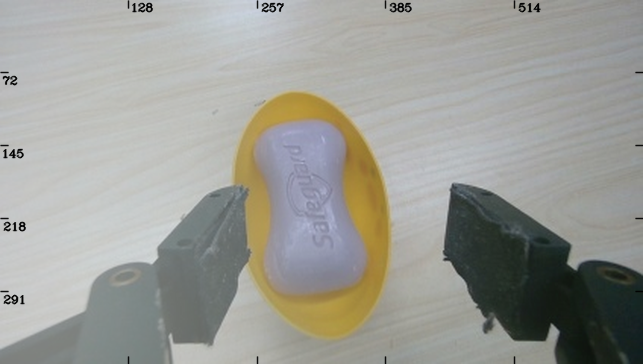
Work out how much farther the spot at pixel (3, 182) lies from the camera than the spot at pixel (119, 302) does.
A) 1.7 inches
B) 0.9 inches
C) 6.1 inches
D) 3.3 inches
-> C) 6.1 inches
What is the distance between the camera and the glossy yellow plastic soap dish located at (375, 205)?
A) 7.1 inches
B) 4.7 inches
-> A) 7.1 inches
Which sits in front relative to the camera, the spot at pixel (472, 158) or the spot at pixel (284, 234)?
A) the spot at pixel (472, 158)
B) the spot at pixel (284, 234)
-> B) the spot at pixel (284, 234)
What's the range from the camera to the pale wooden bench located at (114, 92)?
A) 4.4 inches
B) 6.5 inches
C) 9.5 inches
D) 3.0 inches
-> C) 9.5 inches
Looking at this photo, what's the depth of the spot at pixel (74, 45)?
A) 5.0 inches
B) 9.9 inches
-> B) 9.9 inches
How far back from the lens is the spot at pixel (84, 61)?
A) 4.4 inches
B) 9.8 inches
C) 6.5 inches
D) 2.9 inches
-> B) 9.8 inches
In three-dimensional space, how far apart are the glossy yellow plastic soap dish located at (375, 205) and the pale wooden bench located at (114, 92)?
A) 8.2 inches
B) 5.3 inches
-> A) 8.2 inches
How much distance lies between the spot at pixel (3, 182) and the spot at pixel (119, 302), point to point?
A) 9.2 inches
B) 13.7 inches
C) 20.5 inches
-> A) 9.2 inches
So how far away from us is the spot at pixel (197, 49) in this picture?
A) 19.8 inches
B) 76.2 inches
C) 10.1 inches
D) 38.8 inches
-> C) 10.1 inches
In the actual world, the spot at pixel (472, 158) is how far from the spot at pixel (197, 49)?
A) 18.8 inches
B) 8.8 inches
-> B) 8.8 inches
